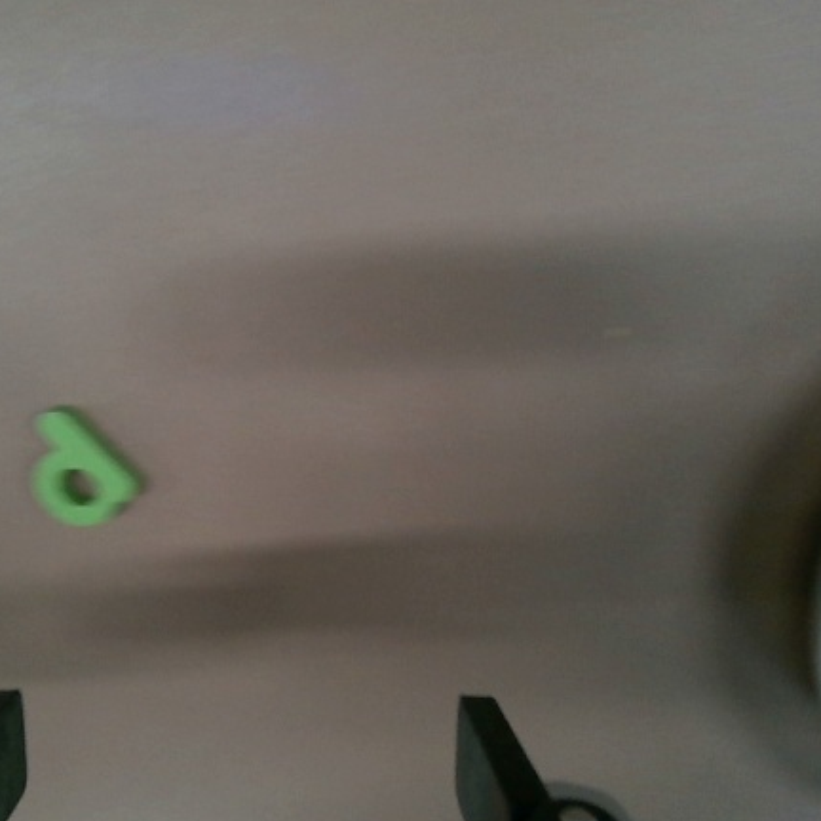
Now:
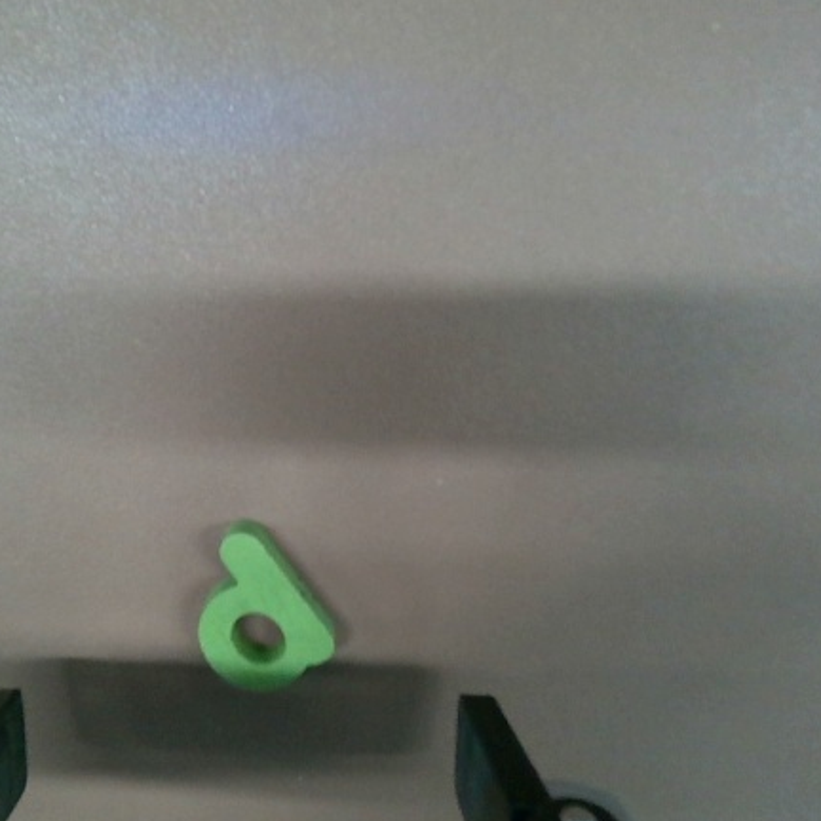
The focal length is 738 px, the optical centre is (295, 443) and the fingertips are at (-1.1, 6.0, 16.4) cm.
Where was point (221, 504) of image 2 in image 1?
[42, 394]
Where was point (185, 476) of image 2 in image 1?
[13, 377]
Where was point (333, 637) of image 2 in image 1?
[134, 483]
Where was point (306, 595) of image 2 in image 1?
[110, 454]
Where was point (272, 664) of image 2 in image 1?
[95, 505]
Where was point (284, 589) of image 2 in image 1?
[88, 448]
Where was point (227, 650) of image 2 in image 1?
[58, 498]
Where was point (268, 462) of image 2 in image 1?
[83, 362]
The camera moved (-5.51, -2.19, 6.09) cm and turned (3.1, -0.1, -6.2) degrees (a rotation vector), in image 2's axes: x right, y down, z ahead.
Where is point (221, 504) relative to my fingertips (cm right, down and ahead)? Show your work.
In image 1: (42, 394)
Lens distortion: small
Corrected for the turn = (42, 394) rotated by (-3.1, 0.1, 6.2) degrees = (49, 407)
Shift in x = 49 − 221 = -172 px
Pixels from centre = 49 − 295 = -246 px
Depth = (focal length × move right − pixels from centre × move ahead) ÷ shift = (738 × (-5.51) − (-246) × 6.09) ÷ (-172) = (-4066.38 − (-1498.14)) ÷ (-172) = -2568.24 ÷ (-172) = 14.9 cm
Right of the camera = (x − centre x) × depth ÷ focal length = (221 − 295) × 14.9 ÷ 738 = -1.5 cm
Down from the camera = (y − centre y) × depth ÷ focal length = (504 − 443) × 14.9 ÷ 738 = 1.2 cm
Offset = (right, down, depth) − fingertips = (-1.5, 1.2, 14.9) − (-1.1, 6.0, 16.4) = (-0.4, -4.8, -1.5) cm
Between the fingers? no
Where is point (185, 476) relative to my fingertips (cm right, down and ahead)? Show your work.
In image 1: (13, 377)
Lens distortion: small
Corrected for the turn = (13, 377) rotated by (-3.1, 0.1, 6.2) degrees = (22, 387)
Shift in x = 22 − 185 = -163 px
Pixels from centre = 22 − 295 = -273 px
Depth = (focal length × move right − pixels from centre × move ahead) ÷ shift = (738 × (-5.51) − (-273) × 6.09) ÷ (-163) = (-4066.38 − (-1662.57)) ÷ (-163) = -2403.81 ÷ (-163) = 14.7 cm
Right of the camera = (x − centre x) × depth ÷ focal length = (185 − 295) × 14.7 ÷ 738 = -2.2 cm
Down from the camera = (y − centre y) × depth ÷ focal length = (476 − 443) × 14.7 ÷ 738 = 0.7 cm
Offset = (right, down, depth) − fingertips = (-2.2, 0.7, 14.7) − (-1.1, 6.0, 16.4) = (-1.1, -5.3, -1.7) cm
Between the fingers? no
